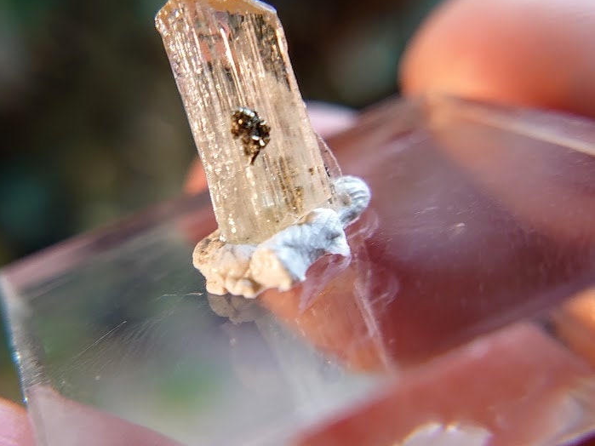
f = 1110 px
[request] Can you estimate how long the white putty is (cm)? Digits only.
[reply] 1.2
